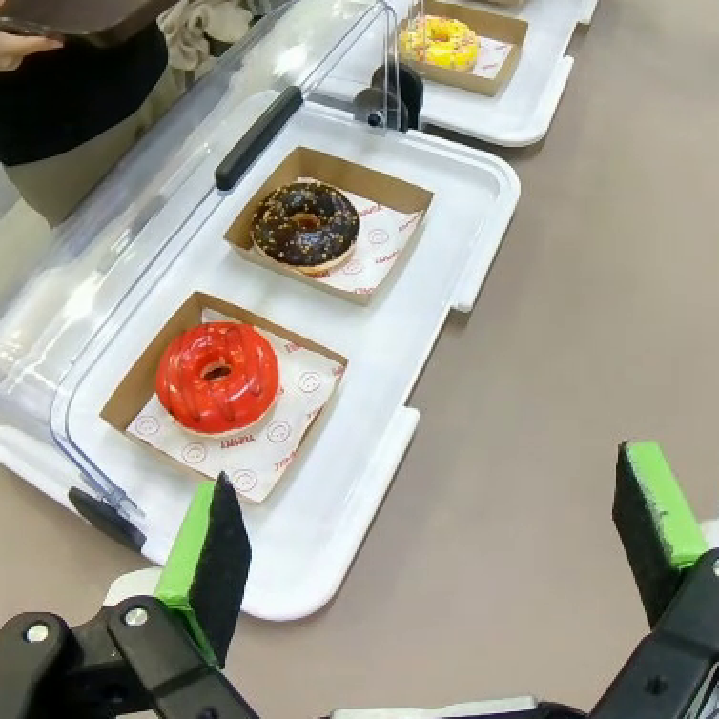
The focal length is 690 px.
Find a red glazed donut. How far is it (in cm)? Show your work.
Pixel: (216, 382)
Endpoints: (157, 378), (277, 378)
Apparent size = 277 - 157 = 120 px
Actual size ≈ 8.9 cm
Distance = focal length × actual size / apparent size = 690 × 8.9 / 120 = 51.2 cm
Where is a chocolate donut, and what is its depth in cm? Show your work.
Pixel: (304, 225)
Endpoints: (260, 204), (351, 245)
Apparent size = √((351 - 260)² + (245 - 204)²) = 100 px
Actual size ≈ 8.9 cm
Distance = focal length × actual size / apparent size = 690 × 8.9 / 100 = 61.4 cm
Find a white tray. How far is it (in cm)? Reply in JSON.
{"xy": [309, 529], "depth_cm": 45.2}
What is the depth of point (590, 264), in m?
0.60
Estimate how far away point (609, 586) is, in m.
0.43
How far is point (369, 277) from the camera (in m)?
0.58
